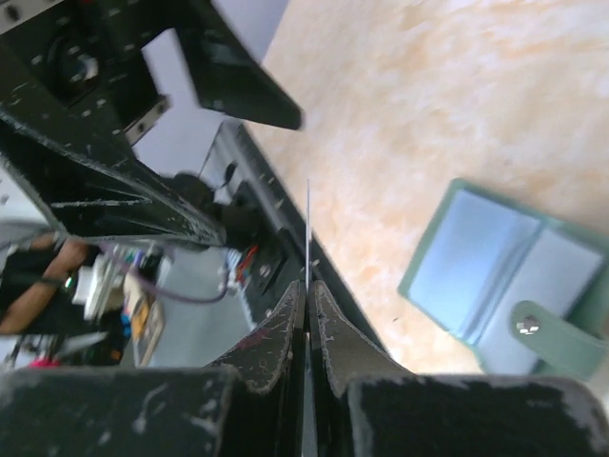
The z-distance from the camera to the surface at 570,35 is 27 cm.
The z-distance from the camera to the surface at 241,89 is 24 cm.
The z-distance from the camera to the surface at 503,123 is 29 cm.
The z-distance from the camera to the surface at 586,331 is 19 cm.
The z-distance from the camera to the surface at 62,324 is 150 cm.
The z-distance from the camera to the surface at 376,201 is 39 cm.
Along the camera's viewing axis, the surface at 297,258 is 49 cm out.
